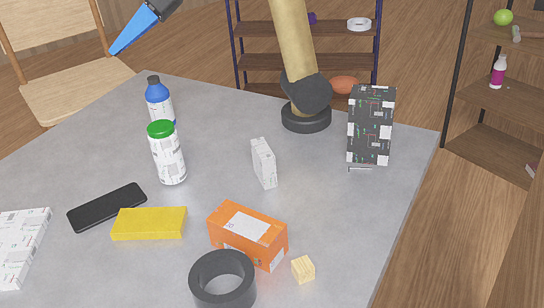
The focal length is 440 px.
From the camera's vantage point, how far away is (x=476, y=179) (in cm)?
190.4

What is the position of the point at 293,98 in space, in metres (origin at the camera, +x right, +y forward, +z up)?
(0.050, 1.035, 0.130)

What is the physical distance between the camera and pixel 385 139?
93.3cm

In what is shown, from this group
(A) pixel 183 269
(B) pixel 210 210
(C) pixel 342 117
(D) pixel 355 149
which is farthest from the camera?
(C) pixel 342 117

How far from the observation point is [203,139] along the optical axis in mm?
1107

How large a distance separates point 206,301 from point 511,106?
5.350 ft

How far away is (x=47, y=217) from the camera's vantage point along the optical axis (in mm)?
904

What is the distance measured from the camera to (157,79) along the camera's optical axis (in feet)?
3.578

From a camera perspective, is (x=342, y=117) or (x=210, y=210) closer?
(x=210, y=210)

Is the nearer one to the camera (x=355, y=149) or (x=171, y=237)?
(x=171, y=237)

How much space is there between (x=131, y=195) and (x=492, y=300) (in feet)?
3.191

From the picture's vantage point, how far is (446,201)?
1.812 meters

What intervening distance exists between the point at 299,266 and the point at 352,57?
1.582m

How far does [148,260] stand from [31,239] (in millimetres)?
238

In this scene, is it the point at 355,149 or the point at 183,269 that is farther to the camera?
the point at 355,149

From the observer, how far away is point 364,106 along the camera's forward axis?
2.949 feet

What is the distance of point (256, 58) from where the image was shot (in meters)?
2.201

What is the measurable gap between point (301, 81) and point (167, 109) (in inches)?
13.95

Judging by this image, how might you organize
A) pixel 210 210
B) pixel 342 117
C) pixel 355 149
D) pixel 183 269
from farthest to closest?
1. pixel 342 117
2. pixel 355 149
3. pixel 210 210
4. pixel 183 269

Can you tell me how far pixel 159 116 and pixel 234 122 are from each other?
191mm

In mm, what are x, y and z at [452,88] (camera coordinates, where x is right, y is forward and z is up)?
(775, 1903, 280)

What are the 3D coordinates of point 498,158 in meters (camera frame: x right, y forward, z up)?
(1.019, 1.993, -0.022)

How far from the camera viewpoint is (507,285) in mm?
975
